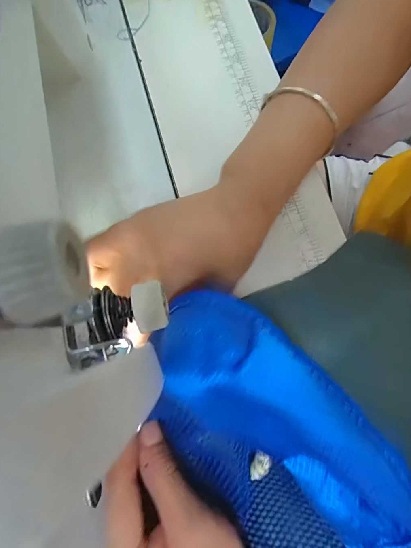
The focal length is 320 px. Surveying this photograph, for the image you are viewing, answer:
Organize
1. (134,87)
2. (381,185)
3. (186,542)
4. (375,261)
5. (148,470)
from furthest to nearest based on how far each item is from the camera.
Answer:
(381,185) > (134,87) > (375,261) > (148,470) > (186,542)

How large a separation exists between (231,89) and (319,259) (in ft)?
0.566

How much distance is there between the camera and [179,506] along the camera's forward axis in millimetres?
184

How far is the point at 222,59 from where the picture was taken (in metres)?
0.278

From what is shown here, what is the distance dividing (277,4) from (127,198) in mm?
567

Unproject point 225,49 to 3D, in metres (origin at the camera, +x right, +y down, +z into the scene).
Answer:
(0.019, -0.216, 0.279)

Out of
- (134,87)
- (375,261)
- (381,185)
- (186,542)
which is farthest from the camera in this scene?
(381,185)

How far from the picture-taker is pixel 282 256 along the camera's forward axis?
259 millimetres

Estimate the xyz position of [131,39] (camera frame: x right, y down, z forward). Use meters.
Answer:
(-0.072, -0.229, 0.280)

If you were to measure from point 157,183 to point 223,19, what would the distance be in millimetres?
179

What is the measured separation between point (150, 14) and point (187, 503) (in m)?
0.387

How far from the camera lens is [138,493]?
0.609ft

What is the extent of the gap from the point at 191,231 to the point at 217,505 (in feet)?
0.511

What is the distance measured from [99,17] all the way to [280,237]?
0.913ft

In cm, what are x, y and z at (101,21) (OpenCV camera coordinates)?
(-10.2, -25.2, 28.3)

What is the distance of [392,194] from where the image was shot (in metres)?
0.360

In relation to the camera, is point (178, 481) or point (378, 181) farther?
point (378, 181)

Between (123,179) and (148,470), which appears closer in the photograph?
(148,470)

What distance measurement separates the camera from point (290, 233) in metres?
0.260

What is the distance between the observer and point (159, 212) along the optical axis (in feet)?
0.646

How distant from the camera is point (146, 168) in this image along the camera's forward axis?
270mm

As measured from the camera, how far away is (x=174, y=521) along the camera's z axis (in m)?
0.181

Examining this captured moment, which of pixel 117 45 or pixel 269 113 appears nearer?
pixel 269 113
